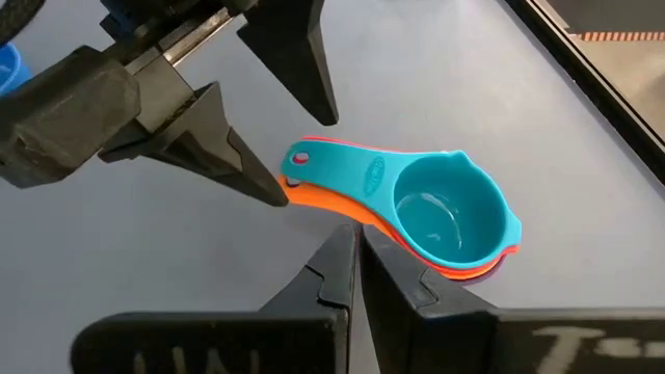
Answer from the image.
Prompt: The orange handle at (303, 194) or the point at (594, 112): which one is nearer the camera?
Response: The orange handle at (303, 194)

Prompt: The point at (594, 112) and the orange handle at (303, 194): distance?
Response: 37.1 centimeters

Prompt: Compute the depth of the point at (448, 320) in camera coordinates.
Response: 4.7 centimeters

